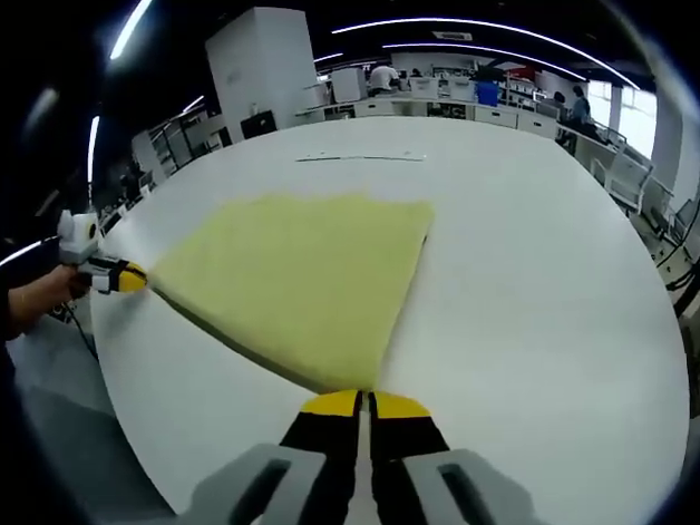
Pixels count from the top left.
the point at (310, 155) depth estimate: 20.7 inches
3D distance between the point at (310, 155) and the point at (380, 405): 21.8 inches
range the point at (304, 167) to the point at (332, 265): 13.2 inches
depth to the point at (491, 367): 4.6 inches
how much farther the point at (175, 269) is than the point at (332, 265): 2.1 inches
